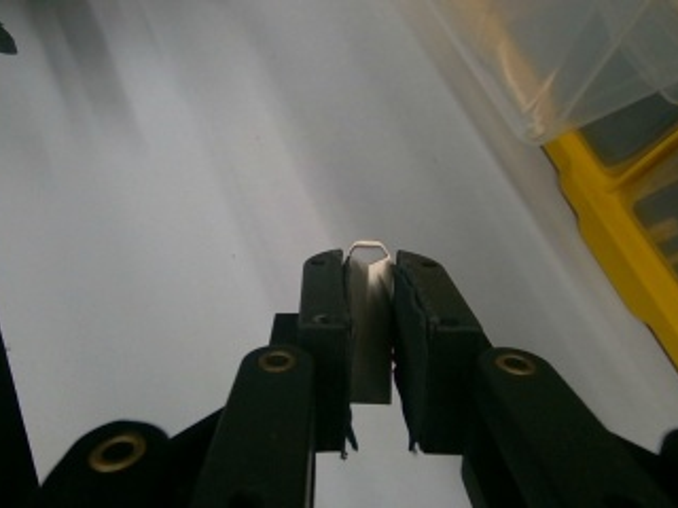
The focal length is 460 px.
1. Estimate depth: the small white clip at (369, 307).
94 millimetres
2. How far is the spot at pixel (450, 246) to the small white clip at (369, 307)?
167 millimetres
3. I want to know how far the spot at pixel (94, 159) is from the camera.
274 millimetres
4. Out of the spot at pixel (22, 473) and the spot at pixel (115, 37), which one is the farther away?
the spot at pixel (115, 37)
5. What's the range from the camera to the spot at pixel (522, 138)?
264 millimetres
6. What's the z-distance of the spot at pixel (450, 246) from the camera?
251 millimetres
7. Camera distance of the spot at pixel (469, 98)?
278 millimetres
